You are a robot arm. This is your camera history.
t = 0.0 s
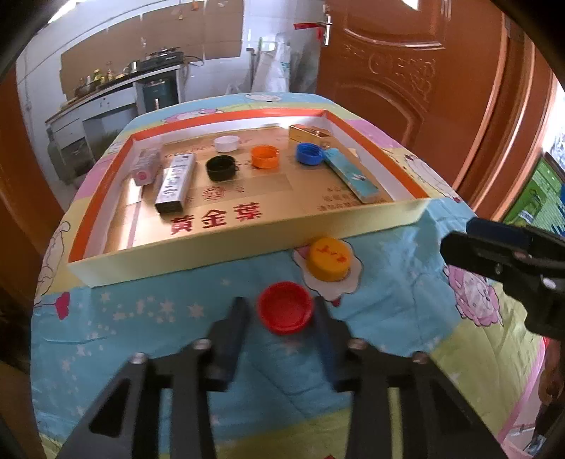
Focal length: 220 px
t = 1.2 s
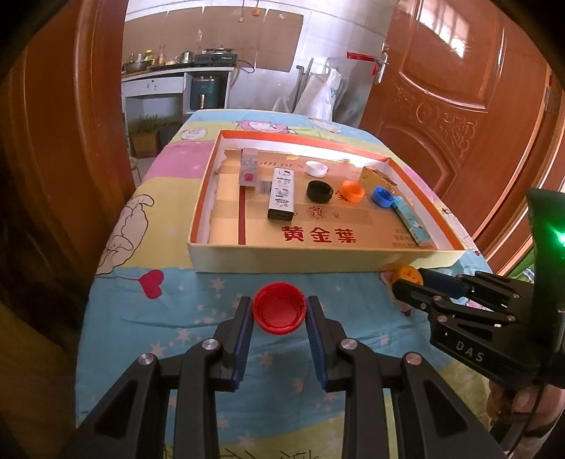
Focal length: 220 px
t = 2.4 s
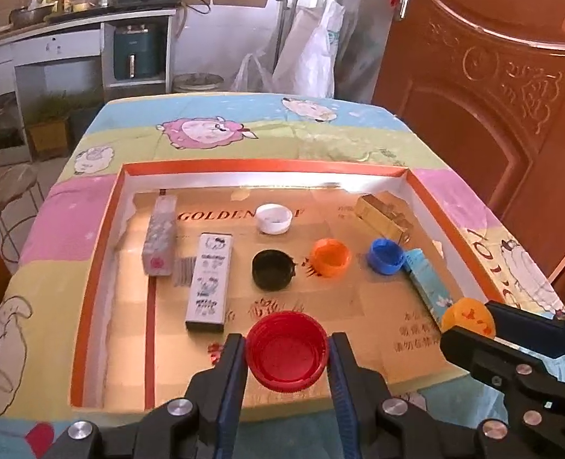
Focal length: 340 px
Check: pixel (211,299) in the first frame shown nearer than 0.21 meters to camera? Yes.
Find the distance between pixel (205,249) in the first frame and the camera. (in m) Approx. 0.126 meters.
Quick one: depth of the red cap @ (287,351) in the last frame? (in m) Approx. 0.118 meters.
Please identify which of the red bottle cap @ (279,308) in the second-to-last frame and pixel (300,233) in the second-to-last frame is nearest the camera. The red bottle cap @ (279,308) in the second-to-last frame.
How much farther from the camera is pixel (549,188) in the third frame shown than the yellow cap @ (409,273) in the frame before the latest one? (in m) 0.323 meters.
